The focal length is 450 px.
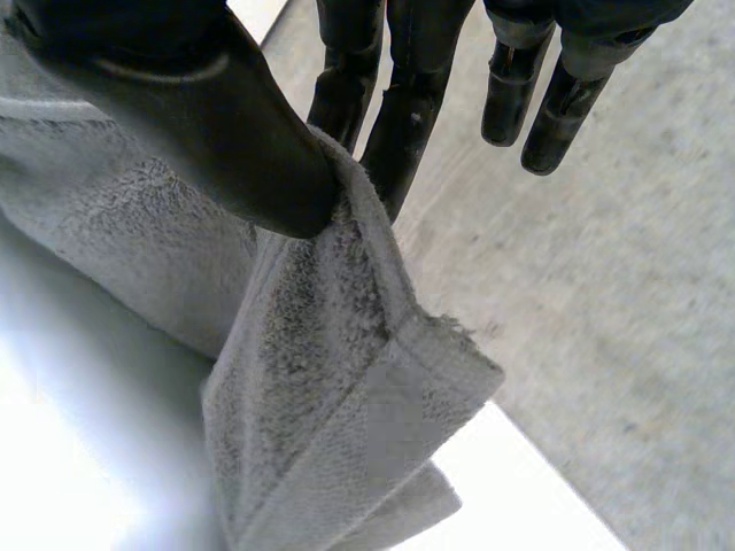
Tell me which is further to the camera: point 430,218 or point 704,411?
point 430,218

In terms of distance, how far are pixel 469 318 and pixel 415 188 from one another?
0.760 feet

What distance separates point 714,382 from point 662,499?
5.84 inches

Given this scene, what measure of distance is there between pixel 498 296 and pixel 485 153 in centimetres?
22.0

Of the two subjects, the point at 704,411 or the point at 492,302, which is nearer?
the point at 704,411

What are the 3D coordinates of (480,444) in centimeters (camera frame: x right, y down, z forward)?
(15.1, 22.3, 58.2)

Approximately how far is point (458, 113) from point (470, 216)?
17.3cm

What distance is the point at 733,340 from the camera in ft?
1.641

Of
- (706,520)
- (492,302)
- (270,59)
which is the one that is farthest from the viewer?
(270,59)

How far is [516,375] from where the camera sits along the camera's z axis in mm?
623

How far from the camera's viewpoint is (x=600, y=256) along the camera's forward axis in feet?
1.919

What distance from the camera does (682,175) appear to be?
0.546 meters

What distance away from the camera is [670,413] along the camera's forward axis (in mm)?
523

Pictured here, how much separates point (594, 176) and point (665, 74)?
0.149 m

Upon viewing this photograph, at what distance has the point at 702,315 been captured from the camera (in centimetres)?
51.9

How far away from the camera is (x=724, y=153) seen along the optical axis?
1.726 ft

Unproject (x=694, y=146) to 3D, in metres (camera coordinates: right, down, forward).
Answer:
(0.401, -0.152, 0.543)

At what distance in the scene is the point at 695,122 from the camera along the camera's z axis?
54.5 centimetres

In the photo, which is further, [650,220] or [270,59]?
[270,59]

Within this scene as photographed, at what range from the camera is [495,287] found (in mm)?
655

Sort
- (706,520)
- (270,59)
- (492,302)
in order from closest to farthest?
(706,520), (492,302), (270,59)

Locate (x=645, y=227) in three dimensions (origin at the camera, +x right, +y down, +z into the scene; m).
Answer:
(0.353, -0.055, 0.560)

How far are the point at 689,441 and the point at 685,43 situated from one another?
0.485 metres
